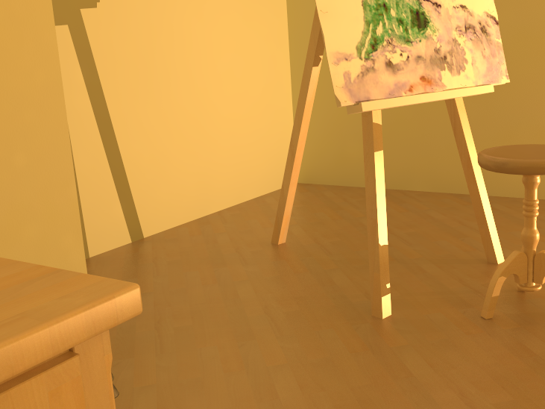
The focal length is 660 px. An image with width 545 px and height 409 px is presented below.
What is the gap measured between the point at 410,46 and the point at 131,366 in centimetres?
144

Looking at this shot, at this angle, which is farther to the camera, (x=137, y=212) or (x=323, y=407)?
(x=137, y=212)

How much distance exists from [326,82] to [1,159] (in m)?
3.35

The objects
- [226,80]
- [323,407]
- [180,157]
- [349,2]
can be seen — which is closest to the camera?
[323,407]

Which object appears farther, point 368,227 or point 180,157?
point 180,157

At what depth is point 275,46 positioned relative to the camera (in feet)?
14.4

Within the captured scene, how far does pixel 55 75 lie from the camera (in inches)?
52.9

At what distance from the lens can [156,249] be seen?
330cm

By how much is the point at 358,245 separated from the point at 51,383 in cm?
266

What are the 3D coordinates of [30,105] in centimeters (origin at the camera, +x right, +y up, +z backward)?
(-47, 19, -130)

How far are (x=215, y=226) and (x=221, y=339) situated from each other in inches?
59.2

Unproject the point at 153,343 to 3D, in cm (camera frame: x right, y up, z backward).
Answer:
(-39, -46, -221)

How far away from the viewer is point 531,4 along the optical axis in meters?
3.57

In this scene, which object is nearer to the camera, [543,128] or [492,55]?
[492,55]

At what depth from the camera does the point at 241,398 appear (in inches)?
71.6

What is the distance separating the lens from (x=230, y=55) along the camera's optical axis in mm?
4005

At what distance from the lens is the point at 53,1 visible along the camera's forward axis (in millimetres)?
2960

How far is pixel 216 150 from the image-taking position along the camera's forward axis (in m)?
3.96

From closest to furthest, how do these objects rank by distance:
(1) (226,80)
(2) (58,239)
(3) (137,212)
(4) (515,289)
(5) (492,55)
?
(2) (58,239), (4) (515,289), (5) (492,55), (3) (137,212), (1) (226,80)

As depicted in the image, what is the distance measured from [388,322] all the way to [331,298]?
0.31m

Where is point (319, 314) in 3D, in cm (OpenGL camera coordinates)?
(17, -39, -235)

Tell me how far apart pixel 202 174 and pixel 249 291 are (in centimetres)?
139

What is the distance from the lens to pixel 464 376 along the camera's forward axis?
1.84 meters
